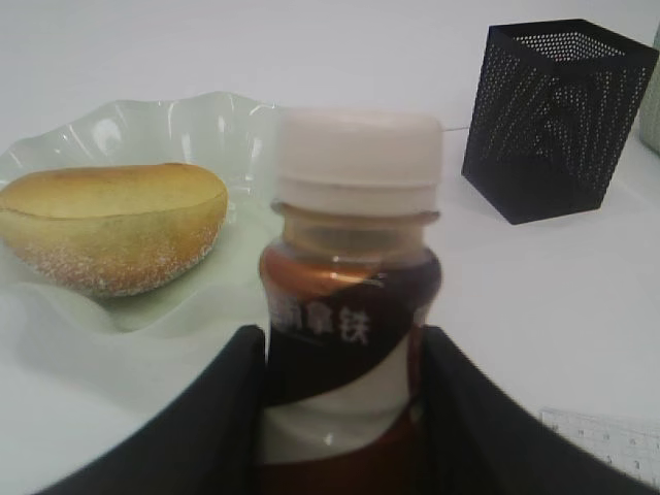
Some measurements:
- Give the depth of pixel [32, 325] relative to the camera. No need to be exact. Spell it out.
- Two hundred sixty-five millimetres
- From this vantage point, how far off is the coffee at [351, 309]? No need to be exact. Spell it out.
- Eighty-six millimetres
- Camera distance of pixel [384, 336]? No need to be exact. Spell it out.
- Eighty-eight millimetres
